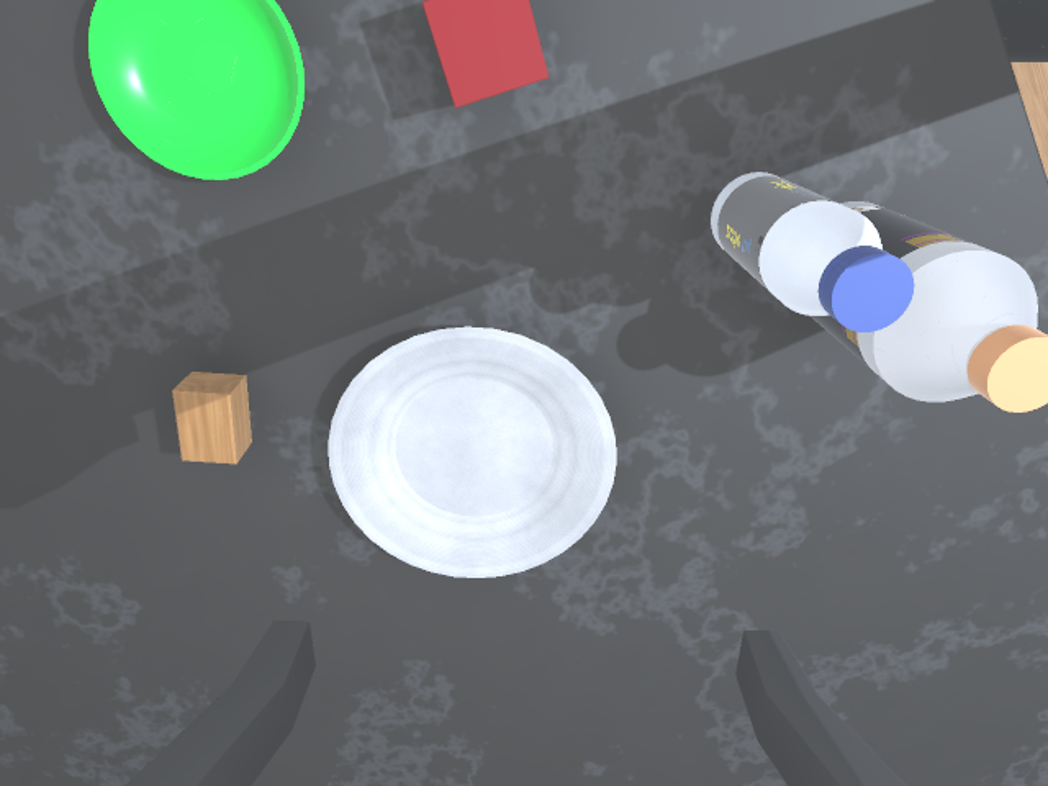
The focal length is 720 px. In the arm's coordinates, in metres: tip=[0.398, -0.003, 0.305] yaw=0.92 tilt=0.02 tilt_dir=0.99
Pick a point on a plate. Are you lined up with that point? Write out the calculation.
Plate: at (472, 452)
Where the gripper would land: (519, 263)
Error right in the picture ~ -0.029 m
Error up in the picture ~ -0.121 m
Picture right, in the arm's axes = (cos(yaw), sin(yaw)) = (cos(0.92), sin(0.92)) = (0.606, 0.796)
Picture up, in the arm's axes = (-sin(yaw), cos(yaw)) = (-0.796, 0.606)
Move = error right * picture right + error up * picture up = -0.029 * (0.606, 0.796) + (-0.121) * (-0.796, 0.606) = (0.079, -0.096) m
Goal = tip + move = (0.398, -0.003) + (0.079, -0.096) = (0.477, -0.099) m
Length of the move = sqrt(0.079**2 + (-0.096)**2) = 0.124 m
Lined up (within 0.02 m)? 0.124 >= 0.02, so no
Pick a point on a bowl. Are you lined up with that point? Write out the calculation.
Bowl: at (198, 81)
Where the gripper would land: (519, 263)
Error right in the picture ~ -0.163 m
Error up in the picture ~ 0.093 m
Picture right, in the arm's axes = (cos(yaw), sin(yaw)) = (cos(0.92), sin(0.92)) = (0.606, 0.796)
Picture up, in the arm's axes = (-sin(yaw), cos(yaw)) = (-0.796, 0.606)
Move = error right * picture right + error up * picture up = -0.163 * (0.606, 0.796) + 0.093 * (-0.796, 0.606) = (-0.173, -0.073) m
Goal = tip + move = (0.398, -0.003) + (-0.173, -0.073) = (0.225, -0.076) m
Length of the move = sqrt((-0.173)**2 + (-0.073)**2) = 0.188 m
Lined up (within 0.02 m)? 0.188 >= 0.02, so no
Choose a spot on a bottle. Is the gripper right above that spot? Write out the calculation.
Bottle: at (811, 252)
Where the gripper would land: (519, 263)
Error right in the picture ~ 0.115 m
Error up in the picture ~ 0.036 m
Picture right, in the arm's axes = (cos(yaw), sin(yaw)) = (cos(0.92), sin(0.92)) = (0.606, 0.796)
Picture up, in the arm's axes = (-sin(yaw), cos(yaw)) = (-0.796, 0.606)
Move = error right * picture right + error up * picture up = 0.115 * (0.606, 0.796) + 0.036 * (-0.796, 0.606) = (0.041, 0.113) m
Goal = tip + move = (0.398, -0.003) + (0.041, 0.113) = (0.439, 0.110) m
Length of the move = sqrt(0.041**2 + 0.113**2) = 0.120 m
Lined up (within 0.02 m)? 0.120 >= 0.02, so no
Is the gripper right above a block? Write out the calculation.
Block: at (485, 46)
Where the gripper would land: (519, 263)
Error right in the picture ~ -0.017 m
Error up in the picture ~ 0.109 m
Picture right, in the arm's axes = (cos(yaw), sin(yaw)) = (cos(0.92), sin(0.92)) = (0.606, 0.796)
Picture up, in the arm's axes = (-sin(yaw), cos(yaw)) = (-0.796, 0.606)
Move = error right * picture right + error up * picture up = -0.017 * (0.606, 0.796) + 0.109 * (-0.796, 0.606) = (-0.097, 0.053) m
Goal = tip + move = (0.398, -0.003) + (-0.097, 0.053) = (0.301, 0.050) m
Length of the move = sqrt((-0.097)**2 + 0.053**2) = 0.111 m
Lined up (within 0.02 m)? 0.111 >= 0.02, so no
